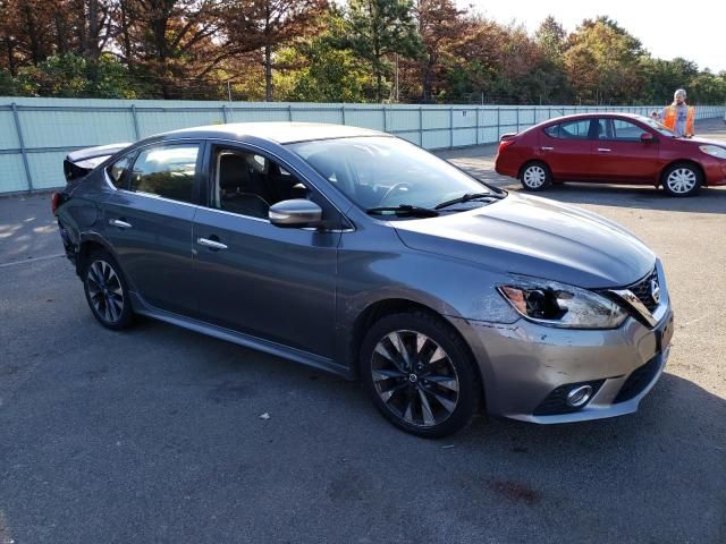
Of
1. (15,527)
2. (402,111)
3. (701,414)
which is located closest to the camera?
(15,527)

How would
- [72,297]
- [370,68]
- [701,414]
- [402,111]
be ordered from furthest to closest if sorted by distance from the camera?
[370,68], [402,111], [72,297], [701,414]

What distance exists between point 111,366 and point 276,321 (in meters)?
1.43

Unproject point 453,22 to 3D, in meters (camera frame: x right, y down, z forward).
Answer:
(6.38, -17.71, 42.41)

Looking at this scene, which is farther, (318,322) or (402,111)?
(402,111)

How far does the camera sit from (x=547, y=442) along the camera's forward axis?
3160mm

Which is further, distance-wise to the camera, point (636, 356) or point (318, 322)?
point (318, 322)

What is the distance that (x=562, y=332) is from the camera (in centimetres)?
271

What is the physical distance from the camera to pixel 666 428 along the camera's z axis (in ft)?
10.5

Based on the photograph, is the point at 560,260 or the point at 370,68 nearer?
the point at 560,260

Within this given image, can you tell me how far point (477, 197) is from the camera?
3.91 meters

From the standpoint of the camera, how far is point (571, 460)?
2982 millimetres

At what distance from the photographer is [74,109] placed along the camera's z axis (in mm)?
14070

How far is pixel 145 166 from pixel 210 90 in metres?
24.5

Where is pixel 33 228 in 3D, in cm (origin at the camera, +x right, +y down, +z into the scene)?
(-522, -69, 948)

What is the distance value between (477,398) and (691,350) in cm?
211

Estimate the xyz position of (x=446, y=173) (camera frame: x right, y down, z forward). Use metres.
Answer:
(0.58, -0.69, 4.18)

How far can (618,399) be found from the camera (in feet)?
9.51

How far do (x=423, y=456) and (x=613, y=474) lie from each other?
0.90m

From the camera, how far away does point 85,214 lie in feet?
15.7

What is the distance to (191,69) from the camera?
27.3 metres

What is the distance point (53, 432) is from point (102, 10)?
26.1 meters

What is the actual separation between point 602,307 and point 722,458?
101 centimetres
